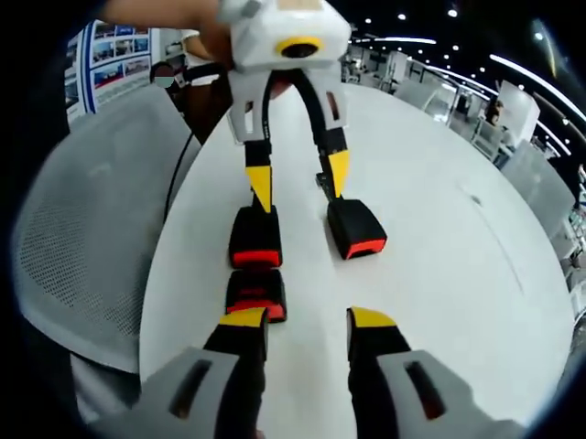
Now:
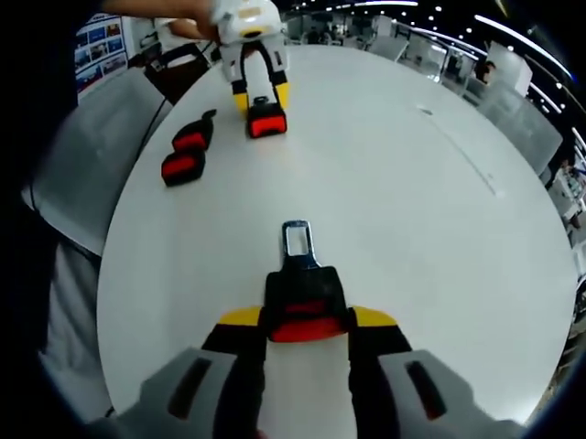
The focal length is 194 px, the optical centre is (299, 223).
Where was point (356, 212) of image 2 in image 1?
[440, 357]
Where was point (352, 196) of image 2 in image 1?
[439, 340]
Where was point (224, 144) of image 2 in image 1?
[302, 260]
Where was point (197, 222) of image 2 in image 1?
[295, 383]
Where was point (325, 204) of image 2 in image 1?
hidden
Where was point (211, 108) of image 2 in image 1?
hidden
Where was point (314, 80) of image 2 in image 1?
[371, 148]
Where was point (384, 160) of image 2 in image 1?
[458, 289]
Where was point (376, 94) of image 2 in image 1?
[434, 176]
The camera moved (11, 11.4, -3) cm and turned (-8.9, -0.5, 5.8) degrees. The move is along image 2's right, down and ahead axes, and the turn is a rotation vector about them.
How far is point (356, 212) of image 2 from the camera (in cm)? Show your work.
In image 1: (440, 357)
Lens distortion: too large to triangulate
Estimated depth ~ 17.2 cm
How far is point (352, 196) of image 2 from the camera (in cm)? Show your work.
In image 1: (439, 340)
Lens distortion: too large to triangulate
Estimated depth ~ 18.2 cm
